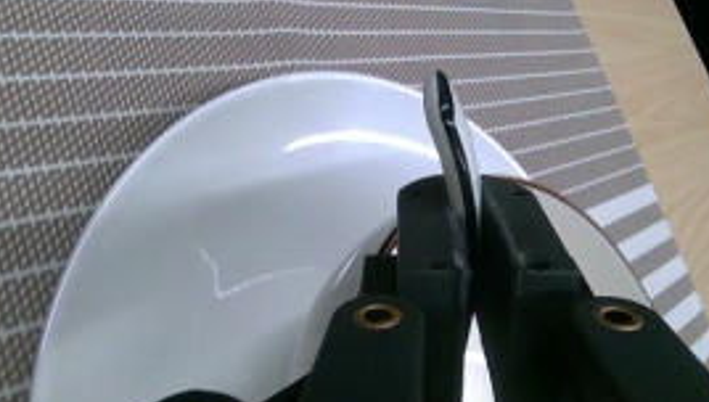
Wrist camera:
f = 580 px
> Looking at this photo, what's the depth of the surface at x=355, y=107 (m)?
About 0.199 meters from the camera.
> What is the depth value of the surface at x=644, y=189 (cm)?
Somewhere near 32.2 centimeters.
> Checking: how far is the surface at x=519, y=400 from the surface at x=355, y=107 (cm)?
Just about 13.7 centimeters.
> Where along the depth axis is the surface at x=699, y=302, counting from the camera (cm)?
It's 31.7 centimeters away.
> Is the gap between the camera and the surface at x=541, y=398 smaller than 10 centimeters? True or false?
True.
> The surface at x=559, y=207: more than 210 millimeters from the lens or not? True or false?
False.
